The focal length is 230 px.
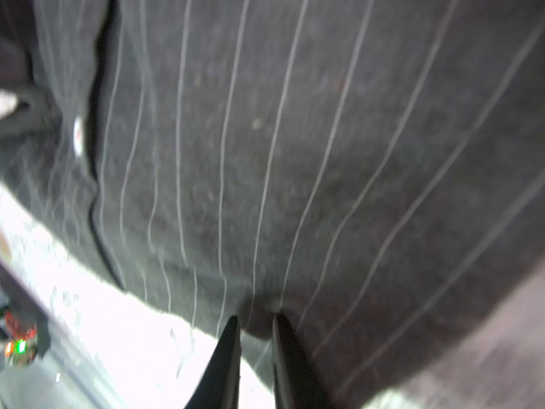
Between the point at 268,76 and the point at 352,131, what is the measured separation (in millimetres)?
27

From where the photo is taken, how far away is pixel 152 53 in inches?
2.91

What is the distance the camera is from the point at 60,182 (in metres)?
0.128

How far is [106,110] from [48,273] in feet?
0.726

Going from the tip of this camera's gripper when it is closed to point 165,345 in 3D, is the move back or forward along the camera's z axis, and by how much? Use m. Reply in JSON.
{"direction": "forward", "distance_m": 0.060}

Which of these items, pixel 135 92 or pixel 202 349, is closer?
pixel 135 92

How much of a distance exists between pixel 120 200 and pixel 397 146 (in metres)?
0.116

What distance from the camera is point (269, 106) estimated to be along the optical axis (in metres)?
0.067

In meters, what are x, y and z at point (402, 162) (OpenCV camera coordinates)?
(0.034, -0.010, 0.063)

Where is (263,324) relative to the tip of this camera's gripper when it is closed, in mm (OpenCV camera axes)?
(3, 2, 9)

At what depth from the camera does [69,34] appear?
0.289ft

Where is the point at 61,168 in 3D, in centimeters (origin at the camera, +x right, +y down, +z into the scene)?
(-12.3, -1.9, 12.4)

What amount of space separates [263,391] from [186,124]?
0.425 feet

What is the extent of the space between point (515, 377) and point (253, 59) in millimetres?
119

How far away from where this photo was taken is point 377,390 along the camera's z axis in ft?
0.318

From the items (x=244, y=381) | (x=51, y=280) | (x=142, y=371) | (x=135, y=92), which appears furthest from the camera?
(x=51, y=280)

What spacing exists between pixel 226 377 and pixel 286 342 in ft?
0.071

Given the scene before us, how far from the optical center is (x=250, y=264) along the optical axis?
0.332 ft

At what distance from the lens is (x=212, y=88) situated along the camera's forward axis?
71mm

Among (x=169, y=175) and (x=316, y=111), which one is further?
(x=169, y=175)

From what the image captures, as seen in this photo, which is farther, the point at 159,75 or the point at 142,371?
the point at 142,371

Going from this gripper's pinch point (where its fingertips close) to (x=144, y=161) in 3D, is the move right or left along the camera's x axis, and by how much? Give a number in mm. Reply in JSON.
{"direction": "left", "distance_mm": 46}

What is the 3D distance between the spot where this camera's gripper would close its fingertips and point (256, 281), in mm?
18

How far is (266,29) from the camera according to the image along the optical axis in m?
0.060

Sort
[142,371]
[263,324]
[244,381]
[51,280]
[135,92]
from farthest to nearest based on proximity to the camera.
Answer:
[51,280] > [142,371] > [244,381] > [263,324] > [135,92]

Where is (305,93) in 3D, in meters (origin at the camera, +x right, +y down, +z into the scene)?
(0.009, -0.028, 0.063)

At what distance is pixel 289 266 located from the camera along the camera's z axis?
3.73 inches
